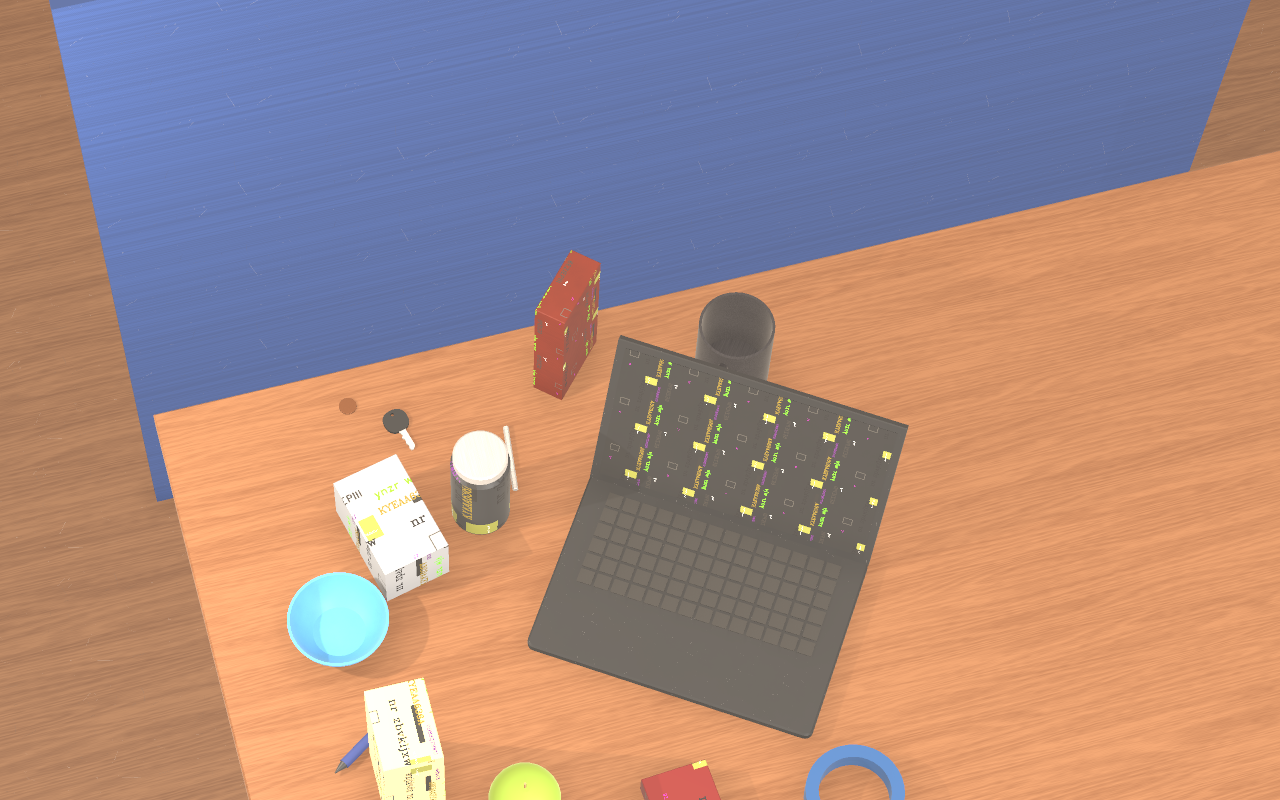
Question: Work out how far the key near 398,425 is from the camera's viewpoint. Roughly is fine.
Answer: About 3.6m

Question: Tell me how far into the scene the bowl near 338,619 sits, measured from the camera. Roughly is fine.
Answer: About 3.4m

Question: Distance of the surface at 607,292 from the lens? Roughly is fine.
Answer: About 4.1m

Question: How far is the box near 391,527 to the surface at 739,330? Roughly is fine.
Answer: About 0.5m

Question: Is it more than 7m from the camera to the jar near 480,482?
Answer: No

Question: How far off is the box near 391,527 from whoever took this picture? Roughly is fine.
Answer: About 3.4m

Question: How far from the camera would you say the surface at 567,294 is? Roughly is fine.
Answer: About 3.4m

Question: Tell me how far it is between the key near 398,425 and the jar near 480,482. Roughly is fine.
Answer: About 0.2m

